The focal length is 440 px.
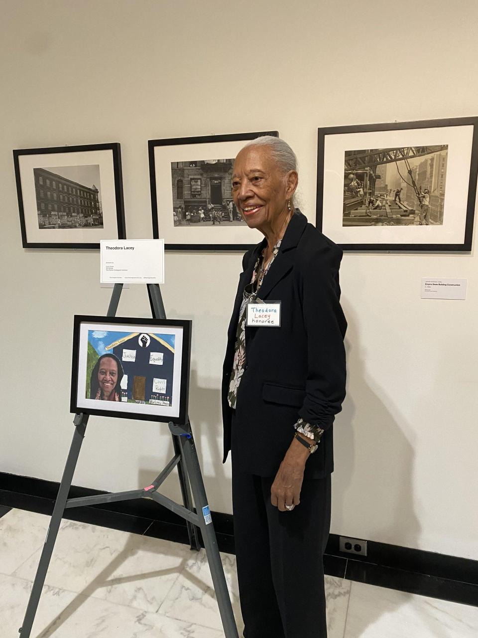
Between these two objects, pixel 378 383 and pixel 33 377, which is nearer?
pixel 378 383

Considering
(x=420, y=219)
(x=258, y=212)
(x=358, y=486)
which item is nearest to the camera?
(x=258, y=212)

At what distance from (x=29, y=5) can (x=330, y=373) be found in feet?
6.93

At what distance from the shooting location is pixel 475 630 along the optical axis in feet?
5.36

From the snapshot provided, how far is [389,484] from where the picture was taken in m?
1.90

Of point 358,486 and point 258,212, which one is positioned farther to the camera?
point 358,486

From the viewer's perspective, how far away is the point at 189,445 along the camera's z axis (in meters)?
1.51

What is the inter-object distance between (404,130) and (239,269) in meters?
0.82

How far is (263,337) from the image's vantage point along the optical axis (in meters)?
1.20

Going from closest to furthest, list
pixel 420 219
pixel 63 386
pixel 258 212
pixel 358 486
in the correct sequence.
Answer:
pixel 258 212
pixel 420 219
pixel 358 486
pixel 63 386

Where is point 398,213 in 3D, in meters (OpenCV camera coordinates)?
(0.60, -0.40, 1.66)

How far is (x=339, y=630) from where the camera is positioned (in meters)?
1.65

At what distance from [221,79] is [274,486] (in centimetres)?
155

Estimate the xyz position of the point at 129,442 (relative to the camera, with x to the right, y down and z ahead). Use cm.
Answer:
(-57, 64, 228)

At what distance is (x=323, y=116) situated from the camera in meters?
1.69

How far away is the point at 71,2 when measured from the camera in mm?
1905

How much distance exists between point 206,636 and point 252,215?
1530 mm

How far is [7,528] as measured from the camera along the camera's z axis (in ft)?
7.41

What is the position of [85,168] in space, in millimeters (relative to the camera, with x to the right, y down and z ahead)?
(-706, -693, 2020)

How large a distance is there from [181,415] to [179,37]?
1.51 metres

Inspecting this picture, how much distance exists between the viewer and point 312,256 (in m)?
1.14

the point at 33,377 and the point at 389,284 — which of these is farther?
the point at 33,377

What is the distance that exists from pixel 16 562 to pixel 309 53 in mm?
2510
